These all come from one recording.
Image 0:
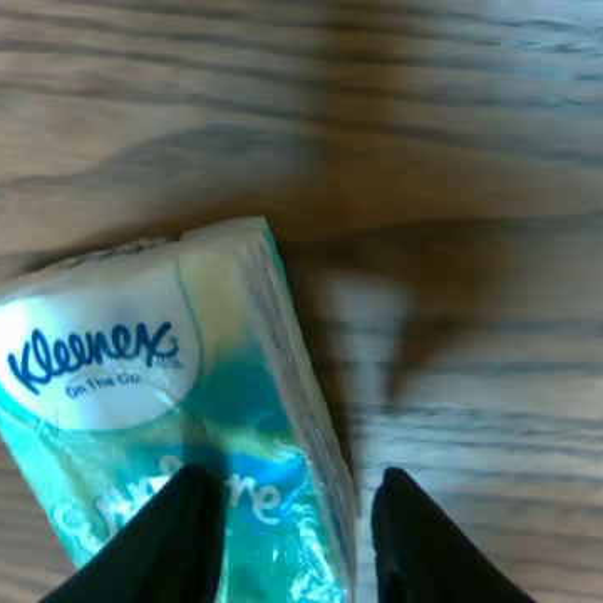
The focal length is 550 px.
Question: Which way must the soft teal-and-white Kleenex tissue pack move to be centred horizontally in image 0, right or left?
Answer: right

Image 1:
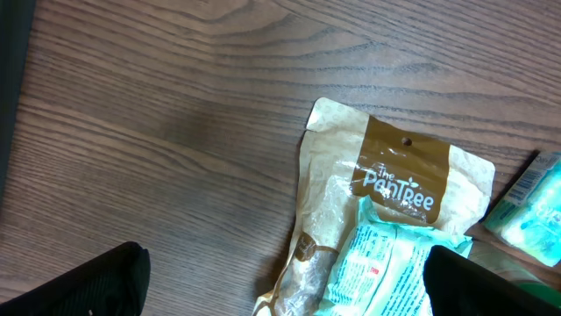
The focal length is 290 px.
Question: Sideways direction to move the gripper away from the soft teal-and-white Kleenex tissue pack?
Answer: left

